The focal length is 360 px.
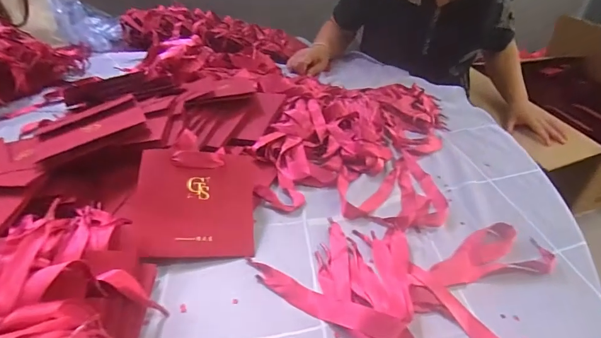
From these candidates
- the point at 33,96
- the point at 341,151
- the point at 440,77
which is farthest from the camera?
the point at 440,77

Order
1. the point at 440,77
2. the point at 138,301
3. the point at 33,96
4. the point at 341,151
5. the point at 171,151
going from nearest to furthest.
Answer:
the point at 138,301, the point at 171,151, the point at 341,151, the point at 33,96, the point at 440,77

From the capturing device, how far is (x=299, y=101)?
66.2cm

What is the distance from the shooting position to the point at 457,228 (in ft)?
1.636

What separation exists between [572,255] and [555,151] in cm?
66.5

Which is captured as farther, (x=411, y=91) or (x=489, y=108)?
(x=489, y=108)

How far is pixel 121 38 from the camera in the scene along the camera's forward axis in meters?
1.134

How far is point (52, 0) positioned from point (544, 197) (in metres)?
1.245

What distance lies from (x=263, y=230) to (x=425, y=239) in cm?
21.3

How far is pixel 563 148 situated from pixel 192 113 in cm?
99.2

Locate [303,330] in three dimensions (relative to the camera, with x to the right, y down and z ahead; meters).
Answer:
(0.003, 0.158, 0.355)

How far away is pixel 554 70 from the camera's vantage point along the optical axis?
4.589 feet

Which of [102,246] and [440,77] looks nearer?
[102,246]

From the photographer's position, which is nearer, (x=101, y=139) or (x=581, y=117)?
(x=101, y=139)

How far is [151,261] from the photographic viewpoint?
38.5 cm

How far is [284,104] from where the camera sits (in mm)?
664

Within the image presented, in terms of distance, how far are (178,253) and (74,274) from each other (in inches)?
4.71

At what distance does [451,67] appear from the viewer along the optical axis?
1062 mm

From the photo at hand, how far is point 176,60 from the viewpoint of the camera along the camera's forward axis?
30.41 inches

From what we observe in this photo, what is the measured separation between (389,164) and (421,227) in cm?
14.9

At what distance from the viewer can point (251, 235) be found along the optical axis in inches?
17.63

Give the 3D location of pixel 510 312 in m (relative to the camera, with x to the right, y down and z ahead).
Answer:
(0.229, 0.156, 0.393)

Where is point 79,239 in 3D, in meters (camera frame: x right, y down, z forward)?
(-0.213, 0.068, 0.348)
